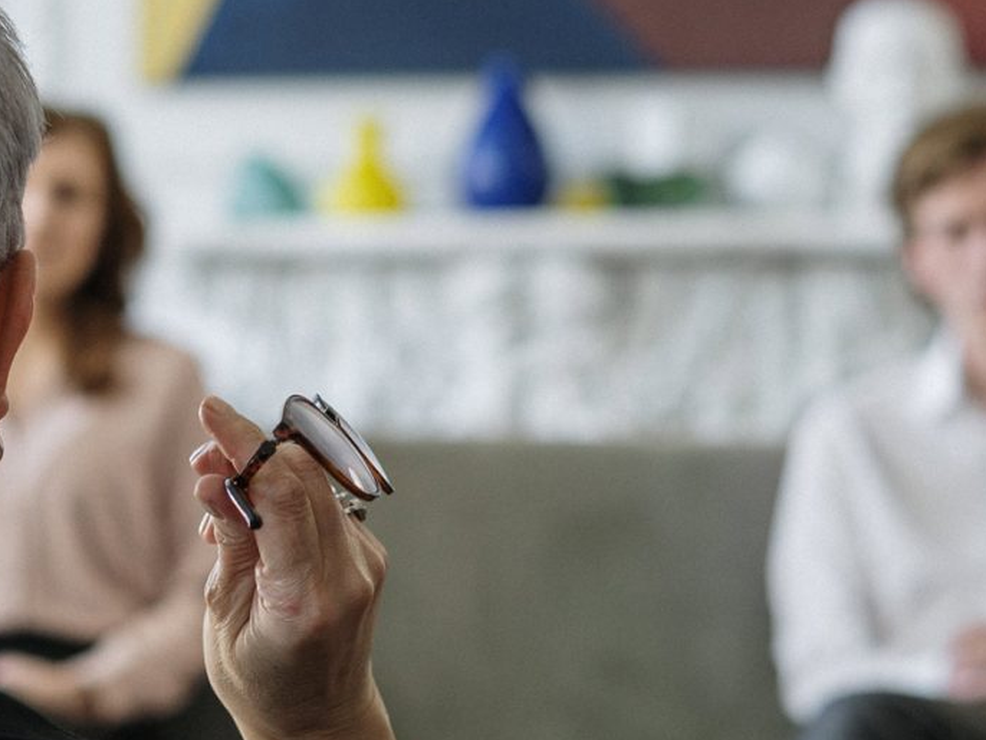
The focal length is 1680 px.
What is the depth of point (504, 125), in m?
3.160
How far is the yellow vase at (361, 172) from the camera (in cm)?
324.0
